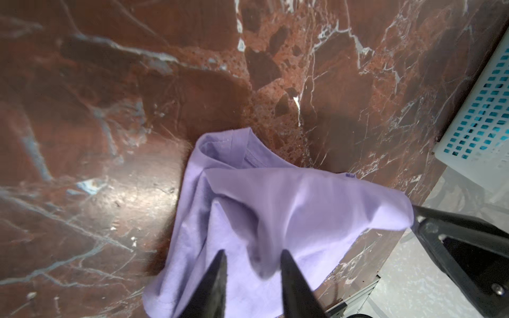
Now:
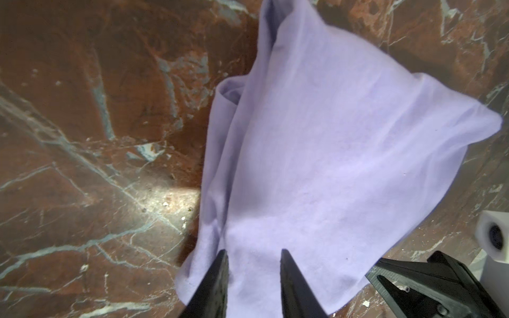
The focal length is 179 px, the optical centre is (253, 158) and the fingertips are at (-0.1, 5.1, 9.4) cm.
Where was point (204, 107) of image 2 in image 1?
[143, 143]
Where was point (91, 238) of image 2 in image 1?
[36, 268]
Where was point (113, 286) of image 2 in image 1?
[65, 306]
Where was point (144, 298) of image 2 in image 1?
[100, 311]
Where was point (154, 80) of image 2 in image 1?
[88, 126]
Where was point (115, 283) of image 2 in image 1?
[67, 303]
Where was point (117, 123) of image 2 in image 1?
[53, 166]
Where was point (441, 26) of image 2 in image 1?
[357, 61]
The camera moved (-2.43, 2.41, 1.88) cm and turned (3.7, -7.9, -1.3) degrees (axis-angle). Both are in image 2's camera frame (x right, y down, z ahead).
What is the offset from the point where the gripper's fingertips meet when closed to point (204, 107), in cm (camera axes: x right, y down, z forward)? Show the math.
Same point in image 1: (143, 143)
Lens distortion: small
Without the rotation = (143, 143) rotated by (-3.7, 7.9, 1.3) degrees = (175, 153)
Shift in y = 153 - 107 = 46 px
Pixels from centre = 153 - 158 = -5 px
Depth = (focal length * move down - pixels from centre * move ahead) / shift = (179 * 2.41 - (-5) * 1.88) / 46 = (431.39 - (-9.4)) / 46 = 440.79 / 46 = 9.6 cm
Right of the camera = (x - centre x) * depth / focal length = (204 - 253) * 9.6 / 179 = -2.6 cm
Down from the camera = (y - centre y) * depth / focal length = (107 - 158) * 9.6 / 179 = -2.7 cm
From the fingertips = (right, down, depth) - fingertips = (-2.6, -2.7, 9.6) - (-0.1, 5.1, 9.4) = (-2.5, -7.8, 0.2) cm
Between the fingers? no
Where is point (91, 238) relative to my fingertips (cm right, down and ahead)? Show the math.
Same point in image 1: (36, 268)
Lens distortion: small, but non-square pixels can throw off triangulation
Depth ≈ 10.3 cm
Right of the camera ≈ -9.4 cm
Down from the camera ≈ 4.3 cm
From the fingertips = (right, down, depth) - fingertips = (-9.4, 4.3, 10.3) - (-0.1, 5.1, 9.4) = (-9.3, -0.8, 0.9) cm
Between the fingers? no
